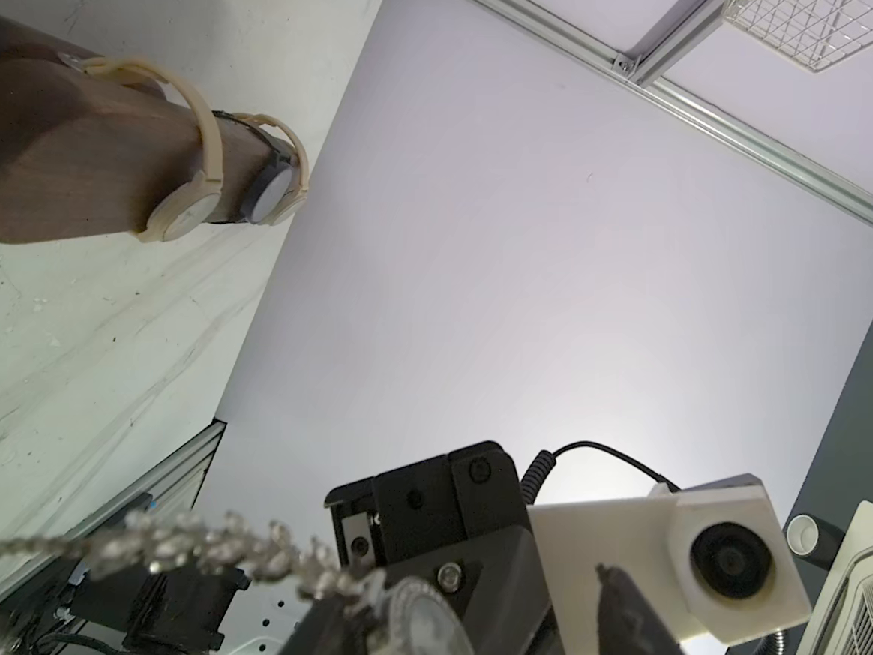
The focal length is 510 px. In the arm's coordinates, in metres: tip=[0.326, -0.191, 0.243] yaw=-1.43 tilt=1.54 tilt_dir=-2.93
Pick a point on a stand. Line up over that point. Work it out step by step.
Stand: pixel (38, 162)
Going straight down, the gripper lands at: (423, 573)
Offset right in the picture: about 0.012 m (as if seen from straight overhead; perspective puts the point's pixel left of the landing spot)
Offset up in the picture: about -0.070 m (as if seen from straight overhead; perspective puts the point's pixel above the landing spot)
Picture right, in the arm's axes = (cos(yaw), sin(yaw)) = (cos(-1.43), sin(-1.43)) = (0.140, -0.990)
Picture up, in the arm's axes = (-sin(yaw), cos(yaw)) = (0.990, 0.140)
Move = offset right * picture right + offset up * picture up = 0.012 * (0.140, -0.990) + (-0.070) * (0.990, 0.140) = (-0.068, -0.022) m
New position = tip + move = (0.326, -0.191) + (-0.068, -0.022) = (0.258, -0.213) m
Length of the move = sqrt((-0.068)^2 + (-0.022)^2) = 0.071 m
Lined up before the move (within 0.02 m)? 0.071 >= 0.02, so no
